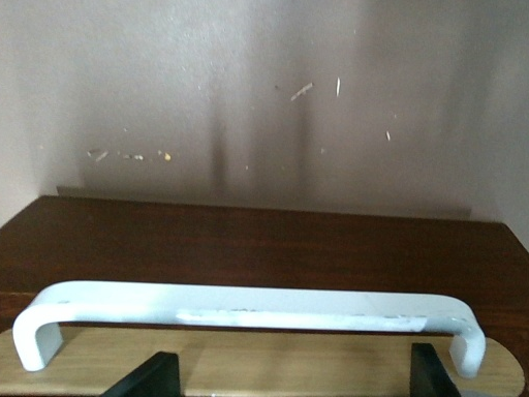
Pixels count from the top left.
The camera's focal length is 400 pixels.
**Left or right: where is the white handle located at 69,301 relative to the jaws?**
left

